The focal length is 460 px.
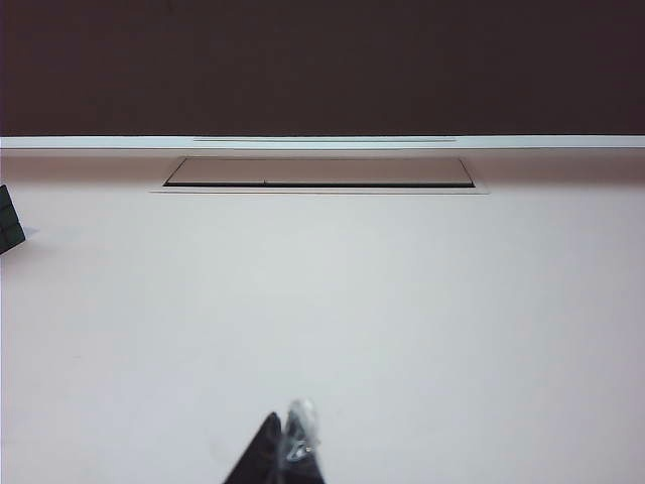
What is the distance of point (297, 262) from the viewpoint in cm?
40.5

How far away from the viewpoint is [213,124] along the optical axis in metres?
0.633

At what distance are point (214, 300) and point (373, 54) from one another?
38.2 cm

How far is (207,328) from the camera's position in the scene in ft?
1.096

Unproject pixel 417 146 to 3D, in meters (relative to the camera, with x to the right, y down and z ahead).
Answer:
(0.127, -0.133, 0.650)

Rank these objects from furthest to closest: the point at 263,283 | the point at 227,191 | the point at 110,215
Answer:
1. the point at 227,191
2. the point at 110,215
3. the point at 263,283

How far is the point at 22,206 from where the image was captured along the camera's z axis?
51.2 cm

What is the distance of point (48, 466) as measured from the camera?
24.2 cm

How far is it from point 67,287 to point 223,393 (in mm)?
186

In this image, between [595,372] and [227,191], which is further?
[227,191]

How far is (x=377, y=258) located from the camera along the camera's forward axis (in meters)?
0.410

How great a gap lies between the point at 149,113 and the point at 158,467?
0.509 metres

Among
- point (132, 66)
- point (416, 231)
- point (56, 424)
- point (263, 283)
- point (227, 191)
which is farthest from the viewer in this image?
point (132, 66)

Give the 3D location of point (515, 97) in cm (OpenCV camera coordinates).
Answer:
(24.3, -18.6, 59.8)

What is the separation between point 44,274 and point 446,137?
505 mm

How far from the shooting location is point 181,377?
0.294 metres

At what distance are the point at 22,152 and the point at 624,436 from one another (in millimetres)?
763

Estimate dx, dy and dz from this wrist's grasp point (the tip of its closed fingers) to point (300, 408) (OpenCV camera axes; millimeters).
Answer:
(-7, 62, 176)

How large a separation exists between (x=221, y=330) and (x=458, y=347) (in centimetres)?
16.7

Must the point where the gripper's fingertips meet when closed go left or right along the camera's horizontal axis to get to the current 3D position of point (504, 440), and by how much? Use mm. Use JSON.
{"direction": "right", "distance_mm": 105}

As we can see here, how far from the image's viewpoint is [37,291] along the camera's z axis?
375 millimetres

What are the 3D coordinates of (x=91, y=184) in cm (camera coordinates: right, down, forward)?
(-29.0, -6.9, 56.3)

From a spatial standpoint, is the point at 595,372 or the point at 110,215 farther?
the point at 110,215

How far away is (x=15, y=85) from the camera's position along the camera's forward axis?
2.013ft

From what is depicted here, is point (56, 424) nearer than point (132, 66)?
Yes

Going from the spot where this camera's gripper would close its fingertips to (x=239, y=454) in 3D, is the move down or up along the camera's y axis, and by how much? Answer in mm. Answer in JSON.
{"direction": "down", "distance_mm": 77}

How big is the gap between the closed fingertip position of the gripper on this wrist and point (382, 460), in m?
0.171
